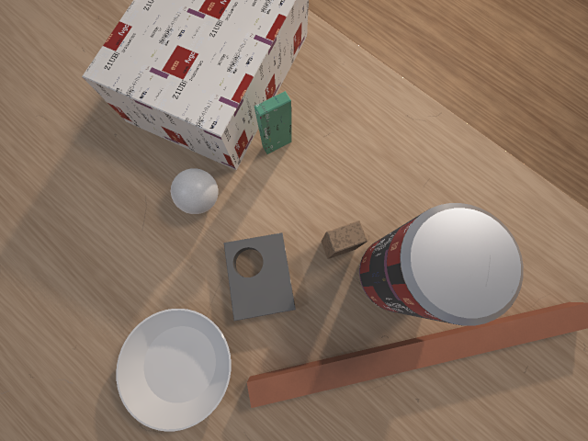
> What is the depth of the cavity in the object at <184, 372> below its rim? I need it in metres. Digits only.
0.014
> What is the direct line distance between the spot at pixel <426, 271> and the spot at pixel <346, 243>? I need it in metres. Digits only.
0.082
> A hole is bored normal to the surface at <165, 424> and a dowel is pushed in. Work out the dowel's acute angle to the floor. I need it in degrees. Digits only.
42
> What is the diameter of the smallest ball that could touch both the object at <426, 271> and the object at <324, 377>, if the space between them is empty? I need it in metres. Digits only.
0.023
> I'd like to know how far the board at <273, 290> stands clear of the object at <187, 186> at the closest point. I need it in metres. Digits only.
0.032
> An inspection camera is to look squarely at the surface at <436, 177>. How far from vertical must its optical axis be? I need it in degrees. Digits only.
0
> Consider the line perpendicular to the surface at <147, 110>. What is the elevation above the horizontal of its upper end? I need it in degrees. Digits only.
0
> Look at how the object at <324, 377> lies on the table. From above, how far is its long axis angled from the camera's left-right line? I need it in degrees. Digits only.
12
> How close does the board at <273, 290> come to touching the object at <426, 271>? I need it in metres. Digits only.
0.060
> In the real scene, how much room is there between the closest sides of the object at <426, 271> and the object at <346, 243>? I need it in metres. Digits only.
0.008
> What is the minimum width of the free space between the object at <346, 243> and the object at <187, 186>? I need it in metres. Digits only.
0.099
